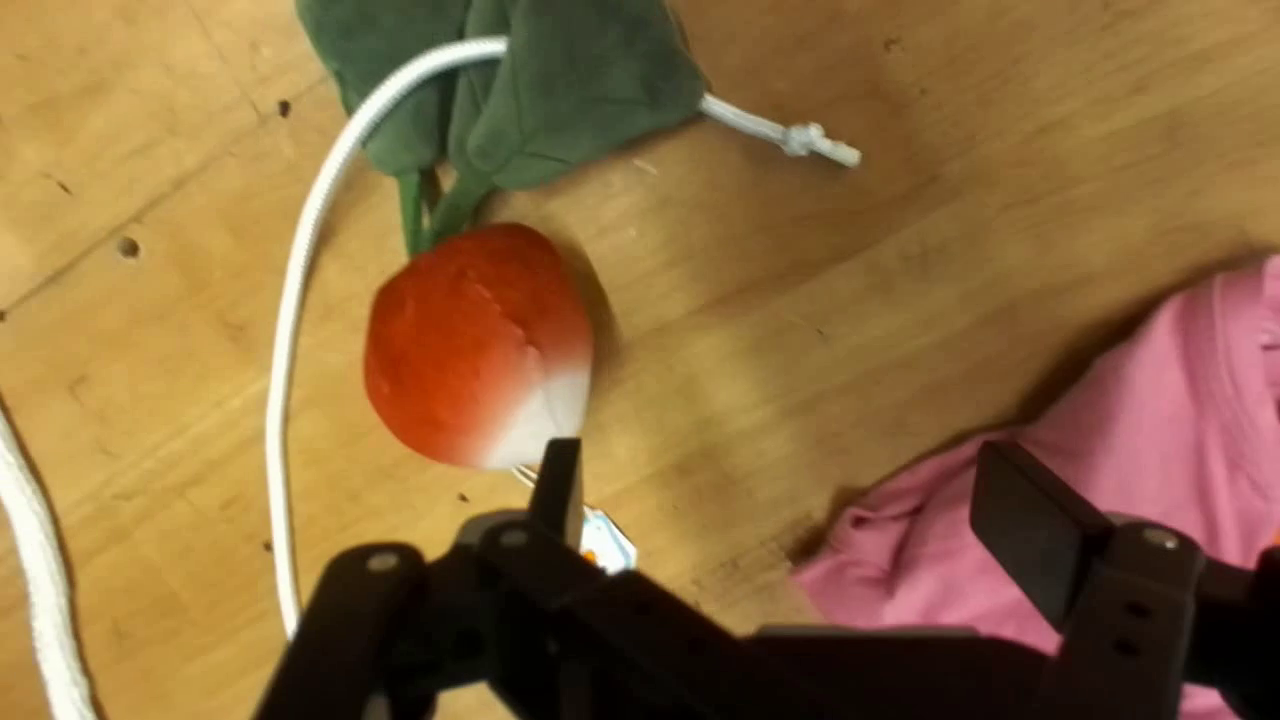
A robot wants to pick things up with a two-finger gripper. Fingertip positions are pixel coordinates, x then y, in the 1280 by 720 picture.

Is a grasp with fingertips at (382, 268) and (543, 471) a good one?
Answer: Yes

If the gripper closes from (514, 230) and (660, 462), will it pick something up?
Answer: No

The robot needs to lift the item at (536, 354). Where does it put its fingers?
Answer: [[418, 232], [556, 467]]

